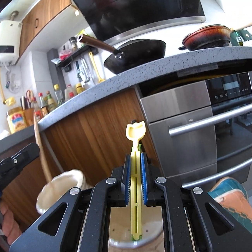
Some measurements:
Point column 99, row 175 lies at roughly 456 mm from the camera.
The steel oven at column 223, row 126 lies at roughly 283 mm from the camera.
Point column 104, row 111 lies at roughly 366 mm from the camera.
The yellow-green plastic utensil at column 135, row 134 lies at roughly 147 mm from the camera.
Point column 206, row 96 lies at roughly 276 mm from the camera.
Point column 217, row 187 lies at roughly 181 mm from the camera.
